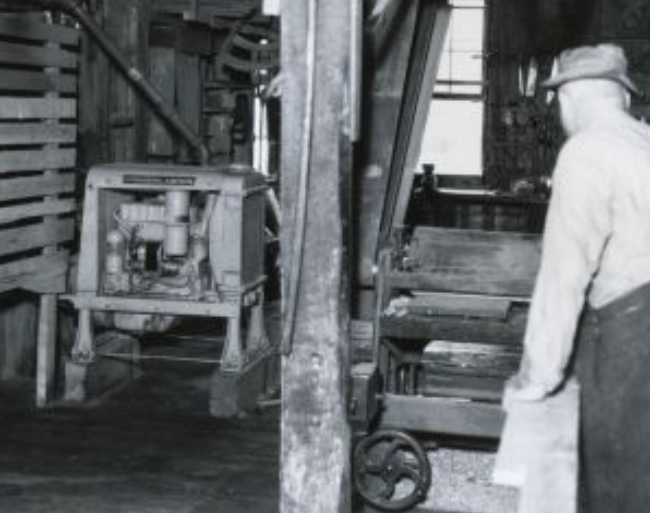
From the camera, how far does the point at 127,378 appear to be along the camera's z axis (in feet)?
26.0

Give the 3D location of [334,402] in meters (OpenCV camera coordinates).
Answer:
(0.04, 0.54, 4.10)

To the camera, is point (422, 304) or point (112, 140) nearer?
point (422, 304)

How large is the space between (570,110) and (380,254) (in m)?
2.53

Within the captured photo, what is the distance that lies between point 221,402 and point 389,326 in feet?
5.84

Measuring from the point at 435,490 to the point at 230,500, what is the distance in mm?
1069

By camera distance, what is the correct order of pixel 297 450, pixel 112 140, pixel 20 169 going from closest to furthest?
pixel 297 450 < pixel 20 169 < pixel 112 140

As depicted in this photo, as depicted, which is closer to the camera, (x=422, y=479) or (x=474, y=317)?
(x=422, y=479)

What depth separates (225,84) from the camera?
10557 mm

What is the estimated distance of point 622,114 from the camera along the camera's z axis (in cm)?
350

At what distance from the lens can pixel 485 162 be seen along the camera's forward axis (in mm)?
13409

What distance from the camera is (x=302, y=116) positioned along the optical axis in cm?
393

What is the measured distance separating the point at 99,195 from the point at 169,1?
336cm

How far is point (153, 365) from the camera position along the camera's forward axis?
8.39m

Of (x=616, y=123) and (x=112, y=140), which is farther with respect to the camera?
(x=112, y=140)

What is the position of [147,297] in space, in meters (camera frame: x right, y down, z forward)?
(-1.14, 0.26, 7.16)

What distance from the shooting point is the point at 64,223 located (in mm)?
7626

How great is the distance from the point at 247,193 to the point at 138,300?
99 cm

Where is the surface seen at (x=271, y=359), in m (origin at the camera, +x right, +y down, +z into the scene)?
(-0.37, 0.71, 7.79)

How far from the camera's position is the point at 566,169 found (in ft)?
10.9

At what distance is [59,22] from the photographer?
8.23 meters

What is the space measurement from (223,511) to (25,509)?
951 millimetres

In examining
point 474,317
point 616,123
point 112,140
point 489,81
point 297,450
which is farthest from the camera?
point 489,81
